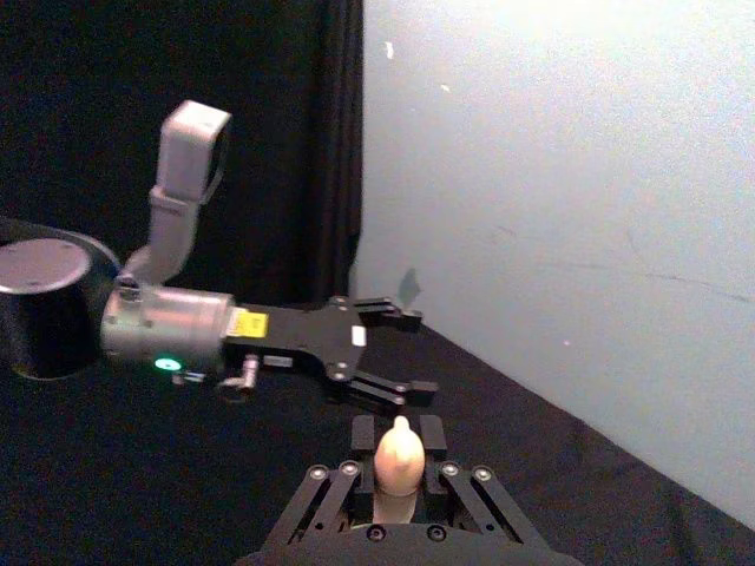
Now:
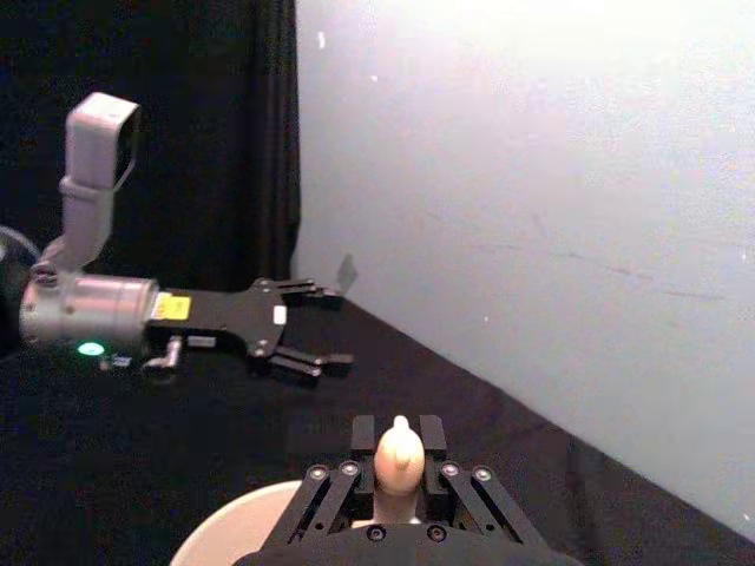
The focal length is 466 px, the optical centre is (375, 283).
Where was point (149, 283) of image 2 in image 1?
[226, 298]
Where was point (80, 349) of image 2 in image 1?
[157, 364]
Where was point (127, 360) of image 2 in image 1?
[200, 376]
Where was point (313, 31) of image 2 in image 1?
[381, 40]
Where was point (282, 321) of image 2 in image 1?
[361, 342]
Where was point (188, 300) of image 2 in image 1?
[264, 316]
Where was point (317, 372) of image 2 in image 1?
[401, 399]
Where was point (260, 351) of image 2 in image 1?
[339, 375]
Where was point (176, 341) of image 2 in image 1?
[252, 360]
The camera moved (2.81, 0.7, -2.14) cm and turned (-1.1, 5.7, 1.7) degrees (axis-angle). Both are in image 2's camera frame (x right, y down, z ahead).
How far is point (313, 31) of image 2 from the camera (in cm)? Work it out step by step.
In image 1: (381, 40)
Lens distortion: small
Corrected for the turn = (381, 40) rotated by (1.1, -5.7, -1.7) degrees = (327, 28)
Shift in x = 327 − 313 = 14 px
Pixels from centre = 327 − 375 = -48 px
Depth = (focal length × move right − pixels from centre × move ahead) ÷ shift = (466 × 2.81 − (-48) × (-2.14)) ÷ 14 = (1309.46 − 102.72) ÷ 14 = 1206.74 ÷ 14 = 86.2 cm
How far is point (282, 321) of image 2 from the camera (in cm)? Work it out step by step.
In image 1: (361, 342)
Lens distortion: small
Corrected for the turn = (361, 342) rotated by (1.1, -5.7, -1.7) degrees = (316, 334)
Shift in x = 316 − 282 = 34 px
Pixels from centre = 316 − 375 = -59 px
Depth = (focal length × move right − pixels from centre × move ahead) ÷ shift = (466 × 2.81 − (-59) × (-2.14)) ÷ 34 = (1309.46 − 126.26) ÷ 34 = 1183.2 ÷ 34 = 34.8 cm
